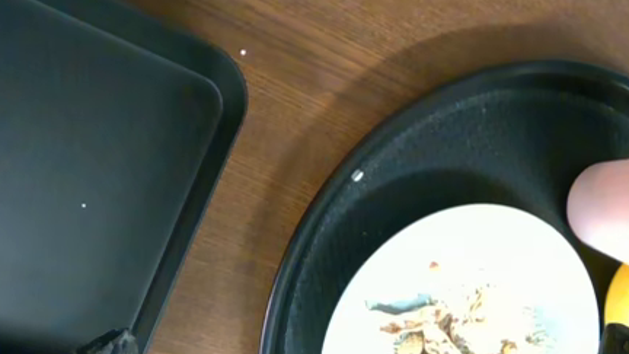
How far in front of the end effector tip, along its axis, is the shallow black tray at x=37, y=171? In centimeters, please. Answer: 13.3 cm.
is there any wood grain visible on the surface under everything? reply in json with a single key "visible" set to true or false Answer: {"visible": true}
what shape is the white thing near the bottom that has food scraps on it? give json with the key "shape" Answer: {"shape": "round"}
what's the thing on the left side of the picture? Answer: it's a dark, shallow tray with a raised rim.
